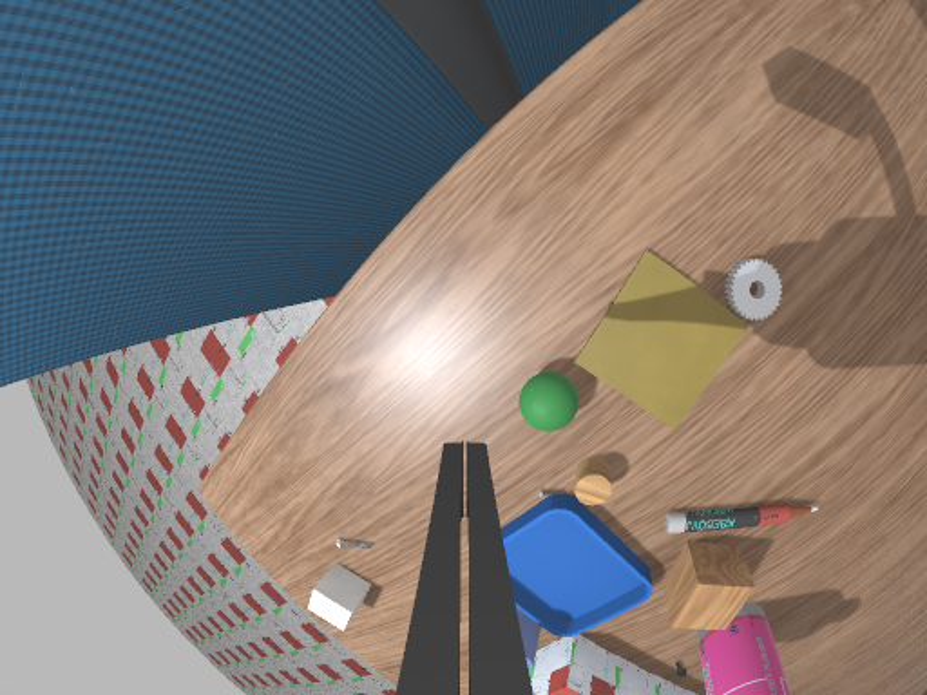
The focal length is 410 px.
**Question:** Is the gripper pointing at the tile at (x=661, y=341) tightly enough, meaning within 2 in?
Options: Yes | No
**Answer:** No

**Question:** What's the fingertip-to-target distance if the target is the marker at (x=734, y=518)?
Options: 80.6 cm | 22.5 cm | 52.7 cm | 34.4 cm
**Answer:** 22.5 cm

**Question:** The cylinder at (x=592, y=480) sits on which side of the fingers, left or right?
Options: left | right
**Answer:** right

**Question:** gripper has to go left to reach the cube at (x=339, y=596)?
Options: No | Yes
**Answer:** Yes

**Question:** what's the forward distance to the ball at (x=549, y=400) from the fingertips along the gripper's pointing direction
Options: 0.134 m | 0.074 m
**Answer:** 0.074 m

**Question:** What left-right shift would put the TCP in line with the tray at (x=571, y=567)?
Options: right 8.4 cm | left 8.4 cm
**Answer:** right 8.4 cm

